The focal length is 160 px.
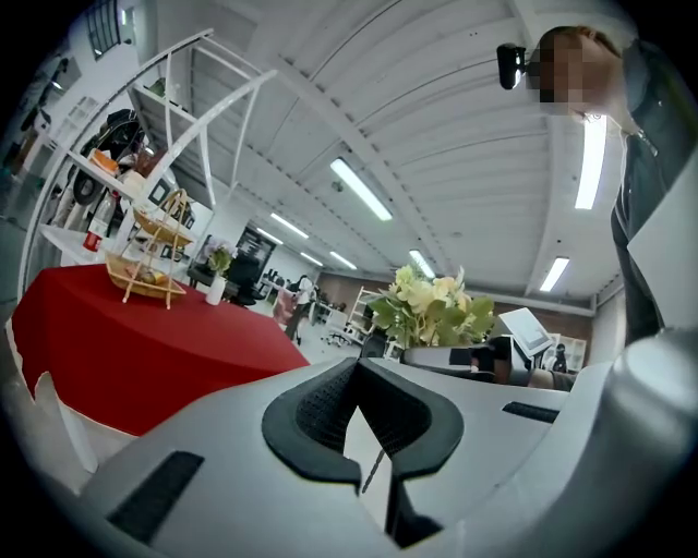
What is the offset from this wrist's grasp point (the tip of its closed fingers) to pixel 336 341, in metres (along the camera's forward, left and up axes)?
(4.216, 0.443, -1.670)

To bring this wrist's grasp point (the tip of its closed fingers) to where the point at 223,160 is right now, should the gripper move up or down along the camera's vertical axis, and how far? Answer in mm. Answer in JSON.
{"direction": "up", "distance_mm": 1362}

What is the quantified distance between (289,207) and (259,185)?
98.9 centimetres

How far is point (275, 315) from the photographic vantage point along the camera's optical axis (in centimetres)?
317.6

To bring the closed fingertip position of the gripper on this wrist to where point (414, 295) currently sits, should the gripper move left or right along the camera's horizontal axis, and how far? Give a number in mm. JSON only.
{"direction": "right", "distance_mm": 81}

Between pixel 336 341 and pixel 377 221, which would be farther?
pixel 336 341

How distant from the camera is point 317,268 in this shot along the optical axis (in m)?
5.677

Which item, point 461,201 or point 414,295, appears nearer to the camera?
point 414,295

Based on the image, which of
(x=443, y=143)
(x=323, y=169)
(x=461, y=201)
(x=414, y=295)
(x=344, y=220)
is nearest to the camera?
(x=414, y=295)

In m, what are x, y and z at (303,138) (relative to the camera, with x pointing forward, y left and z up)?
(1.919, 0.704, 2.026)

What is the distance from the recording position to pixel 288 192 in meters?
3.454

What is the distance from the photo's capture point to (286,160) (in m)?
2.486

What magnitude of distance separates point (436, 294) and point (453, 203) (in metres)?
2.561

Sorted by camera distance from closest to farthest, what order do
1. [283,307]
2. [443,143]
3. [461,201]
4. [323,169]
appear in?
[443,143], [461,201], [323,169], [283,307]

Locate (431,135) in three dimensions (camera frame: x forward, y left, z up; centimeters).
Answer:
(132.1, -83.2, 151.4)

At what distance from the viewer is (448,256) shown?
347.8 cm

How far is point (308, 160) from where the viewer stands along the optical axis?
2.350 metres

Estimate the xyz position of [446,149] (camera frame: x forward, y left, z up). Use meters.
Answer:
(1.397, -1.034, 1.420)

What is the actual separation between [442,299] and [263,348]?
1.794 ft

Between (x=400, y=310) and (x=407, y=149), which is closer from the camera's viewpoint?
(x=400, y=310)

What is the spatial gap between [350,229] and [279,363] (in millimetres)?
4015

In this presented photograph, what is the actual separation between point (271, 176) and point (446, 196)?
3432 millimetres

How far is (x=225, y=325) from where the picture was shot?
19.62 inches

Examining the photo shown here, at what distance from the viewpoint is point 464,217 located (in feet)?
7.281

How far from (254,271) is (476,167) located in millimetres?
4049

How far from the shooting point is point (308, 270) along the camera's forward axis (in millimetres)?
5530

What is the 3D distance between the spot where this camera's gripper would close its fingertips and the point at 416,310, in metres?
0.140
